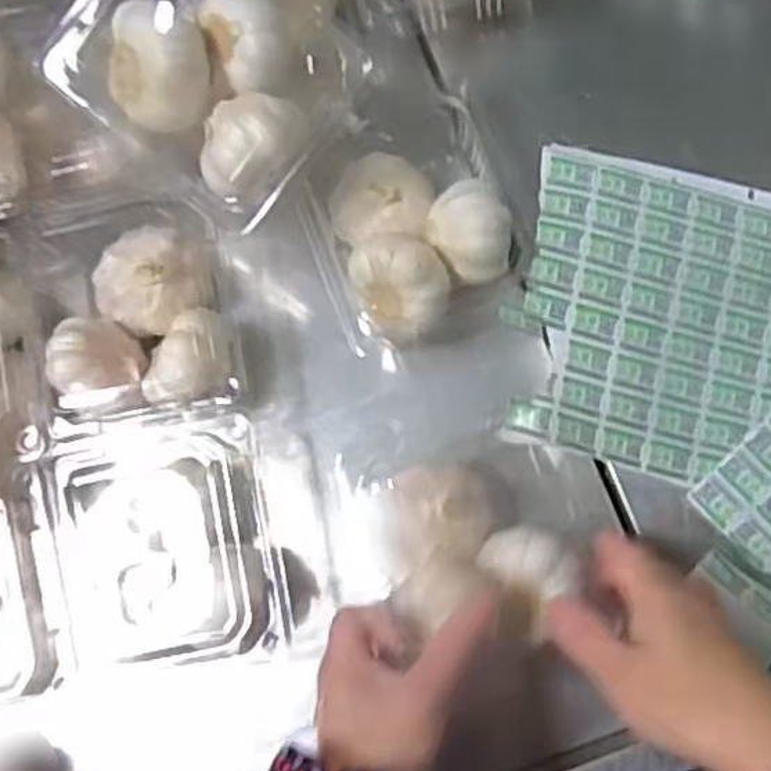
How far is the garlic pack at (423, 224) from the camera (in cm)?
50.2
